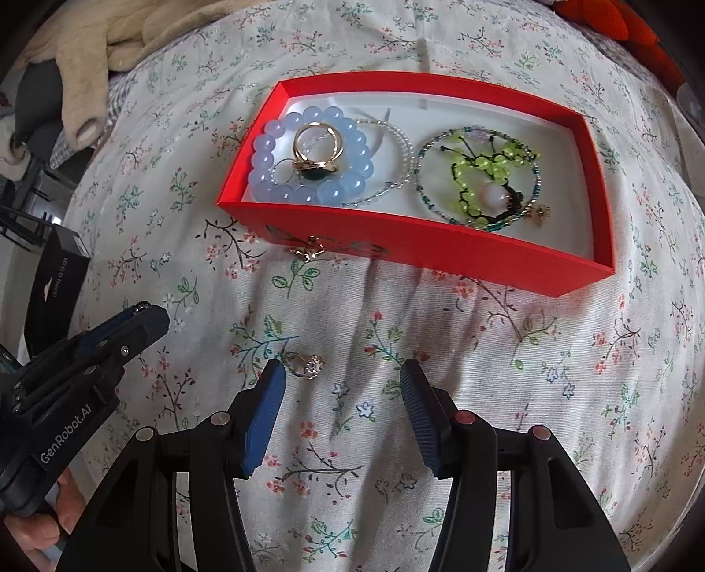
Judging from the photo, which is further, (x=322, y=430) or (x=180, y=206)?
(x=180, y=206)

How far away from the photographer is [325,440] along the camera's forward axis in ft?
0.43

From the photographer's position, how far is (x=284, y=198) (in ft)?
0.37

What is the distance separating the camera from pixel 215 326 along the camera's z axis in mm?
158

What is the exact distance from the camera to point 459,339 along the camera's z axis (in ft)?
0.41

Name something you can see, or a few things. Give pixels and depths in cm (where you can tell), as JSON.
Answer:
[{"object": "red box", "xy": [423, 247], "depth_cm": 11.1}, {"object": "stone-set ring", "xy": [309, 365]}, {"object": "blue bead bracelet", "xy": [309, 194]}, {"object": "cream soft toy", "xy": [84, 57]}]

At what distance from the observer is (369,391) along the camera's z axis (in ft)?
0.45

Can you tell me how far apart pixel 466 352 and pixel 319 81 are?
0.560ft

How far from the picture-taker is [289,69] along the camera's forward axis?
0.696 feet

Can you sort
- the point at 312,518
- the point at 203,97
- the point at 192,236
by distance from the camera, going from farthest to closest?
the point at 203,97 → the point at 192,236 → the point at 312,518

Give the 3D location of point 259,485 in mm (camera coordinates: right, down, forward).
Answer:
(-51, 112, 127)

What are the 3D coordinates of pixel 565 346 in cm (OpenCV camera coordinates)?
(12.1, 2.7, 11.1)

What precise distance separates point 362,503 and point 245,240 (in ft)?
0.57

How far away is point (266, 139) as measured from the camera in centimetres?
12.2

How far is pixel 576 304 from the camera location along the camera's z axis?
11.3cm

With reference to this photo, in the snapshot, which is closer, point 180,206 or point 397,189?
point 397,189

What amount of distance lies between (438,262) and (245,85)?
0.891ft

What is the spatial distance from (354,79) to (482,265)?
12.2 centimetres
